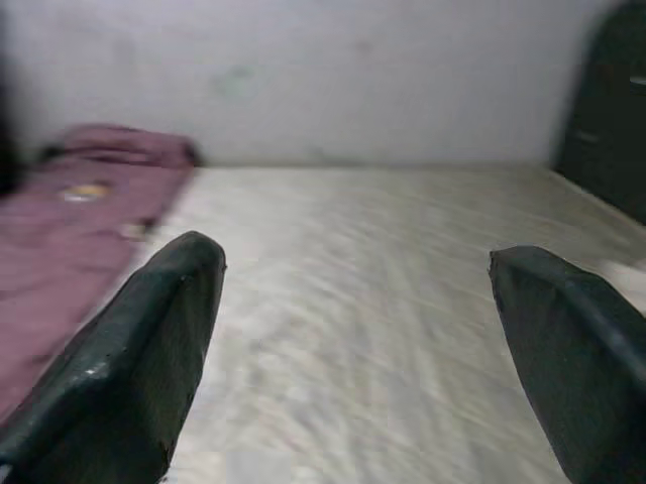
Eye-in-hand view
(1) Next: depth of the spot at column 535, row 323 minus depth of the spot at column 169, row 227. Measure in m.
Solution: Around -0.958 metres.
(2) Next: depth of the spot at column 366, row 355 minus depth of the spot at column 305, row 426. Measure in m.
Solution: Around 0.114 metres.
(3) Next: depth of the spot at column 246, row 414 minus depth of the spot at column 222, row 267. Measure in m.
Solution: Around 0.473 metres.
